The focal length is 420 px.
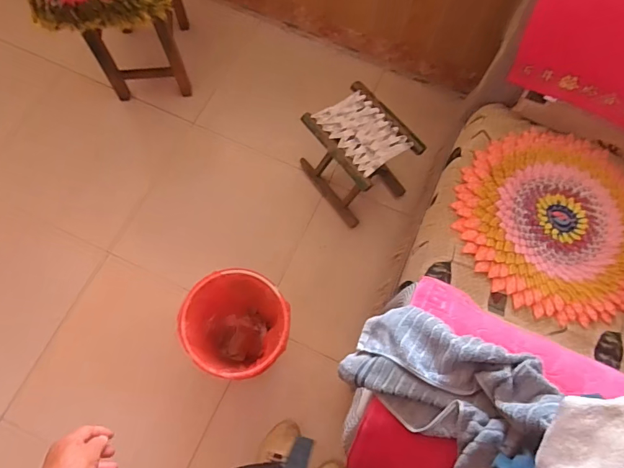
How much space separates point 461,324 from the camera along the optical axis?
2.105 feet

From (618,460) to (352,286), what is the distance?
837 millimetres

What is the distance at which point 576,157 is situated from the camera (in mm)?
925

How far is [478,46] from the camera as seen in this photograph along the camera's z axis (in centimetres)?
120.2

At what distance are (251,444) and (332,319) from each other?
36.6 centimetres

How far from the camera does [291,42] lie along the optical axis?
1.43 meters

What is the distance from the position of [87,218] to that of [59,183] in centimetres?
13.8

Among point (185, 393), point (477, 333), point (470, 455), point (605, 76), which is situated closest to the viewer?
point (470, 455)

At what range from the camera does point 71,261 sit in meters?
1.37

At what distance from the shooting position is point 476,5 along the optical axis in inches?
44.38

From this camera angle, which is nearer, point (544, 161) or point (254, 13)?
point (544, 161)

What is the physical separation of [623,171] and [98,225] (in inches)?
56.87

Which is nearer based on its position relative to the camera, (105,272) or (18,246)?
(105,272)

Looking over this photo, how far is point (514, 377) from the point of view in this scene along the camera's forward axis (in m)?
0.54

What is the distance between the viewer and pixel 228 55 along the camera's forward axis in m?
1.40

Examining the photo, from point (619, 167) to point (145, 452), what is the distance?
130.6cm

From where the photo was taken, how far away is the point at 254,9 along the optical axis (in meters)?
1.42

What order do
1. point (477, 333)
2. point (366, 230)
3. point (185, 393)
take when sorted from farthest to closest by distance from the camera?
point (366, 230) → point (185, 393) → point (477, 333)

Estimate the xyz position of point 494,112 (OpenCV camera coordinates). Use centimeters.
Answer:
(41.8, -27.8, 96.9)

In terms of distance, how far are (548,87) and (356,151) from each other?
1.419ft

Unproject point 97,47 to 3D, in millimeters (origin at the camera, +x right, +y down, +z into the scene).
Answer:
(-585, -509, 1156)

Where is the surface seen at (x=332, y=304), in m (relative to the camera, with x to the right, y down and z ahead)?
(0.055, 0.193, 1.157)

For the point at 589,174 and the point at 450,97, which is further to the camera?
the point at 450,97
